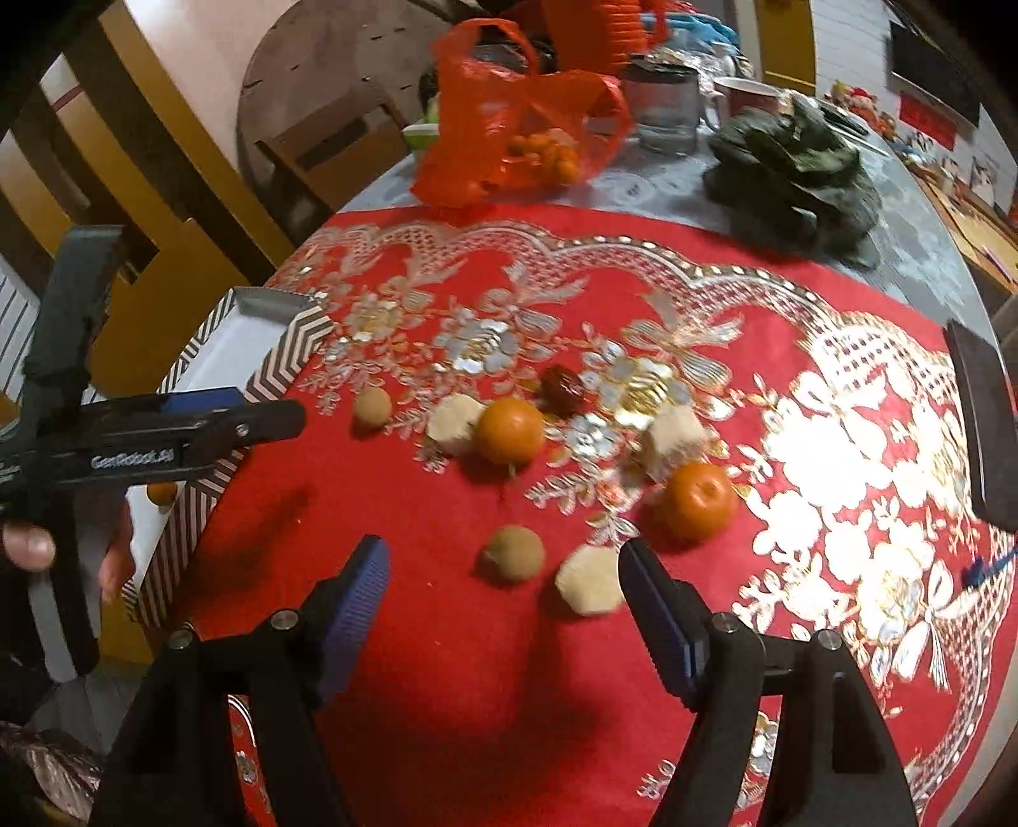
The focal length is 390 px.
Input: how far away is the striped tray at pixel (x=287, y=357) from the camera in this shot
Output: I'd say 27.4 cm.
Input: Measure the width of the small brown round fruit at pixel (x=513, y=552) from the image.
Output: Close to 2.5 cm.
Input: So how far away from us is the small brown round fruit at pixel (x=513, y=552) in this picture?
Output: Estimated at 15.7 cm.
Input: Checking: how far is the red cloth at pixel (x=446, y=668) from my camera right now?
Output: 16.1 cm, roughly.
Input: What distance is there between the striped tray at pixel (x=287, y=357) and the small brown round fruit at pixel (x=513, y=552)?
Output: About 24.0 cm, straight-line.
